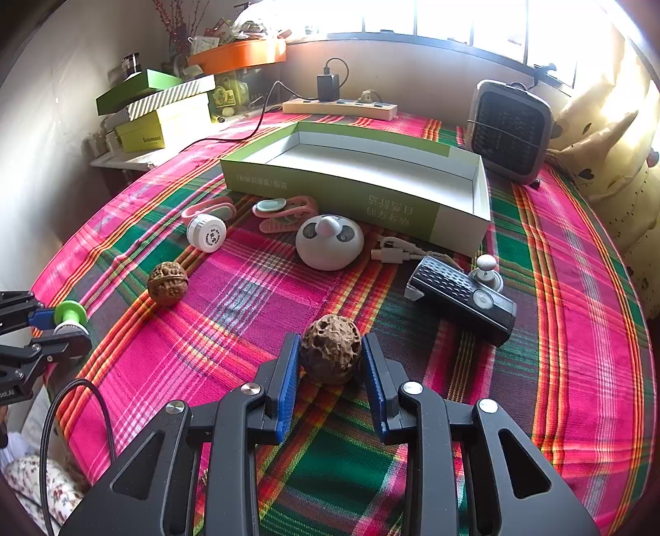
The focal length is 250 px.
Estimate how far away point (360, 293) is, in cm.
15.4
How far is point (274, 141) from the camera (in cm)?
27.7
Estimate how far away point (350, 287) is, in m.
0.157
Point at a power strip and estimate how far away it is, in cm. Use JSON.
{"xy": [340, 107], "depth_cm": 45.0}
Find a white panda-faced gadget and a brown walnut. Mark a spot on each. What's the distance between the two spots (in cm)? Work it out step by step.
White panda-faced gadget: pixel (330, 243), depth: about 16.0 cm
Brown walnut: pixel (330, 348), depth: about 10.3 cm
Offset across the image: about 5.1 cm
Depth offset = 16.0 - 10.3 = 5.7 cm
Distance = sqrt(offset across the image^2 + depth offset^2) = sqrt(5.1^2 + 5.7^2) = 7.6 cm
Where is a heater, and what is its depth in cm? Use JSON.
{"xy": [510, 132], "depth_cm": 22.4}
